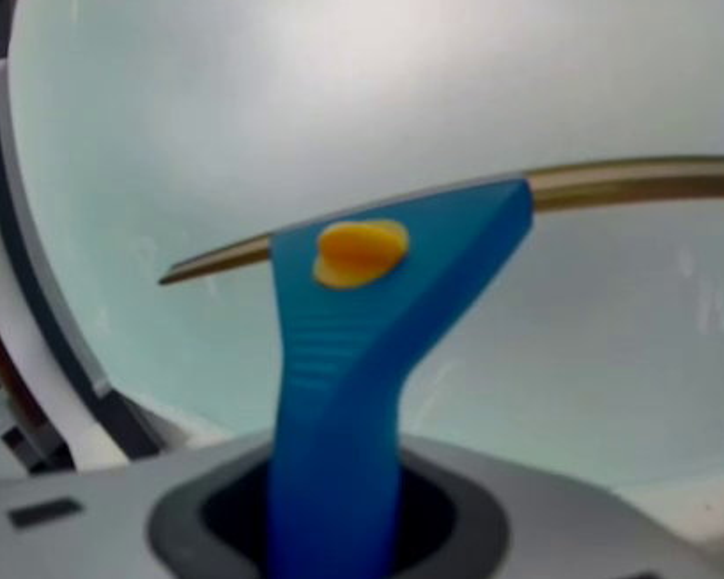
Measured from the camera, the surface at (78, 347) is 55.4 cm away.
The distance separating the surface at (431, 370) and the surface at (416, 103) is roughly 11.1 cm.
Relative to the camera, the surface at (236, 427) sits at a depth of 25.2 cm.
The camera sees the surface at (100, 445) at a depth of 81.6 cm.
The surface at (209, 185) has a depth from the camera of 12.6 cm.
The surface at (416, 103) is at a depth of 8.1 cm.
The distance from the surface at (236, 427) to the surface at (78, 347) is 80.9 cm.
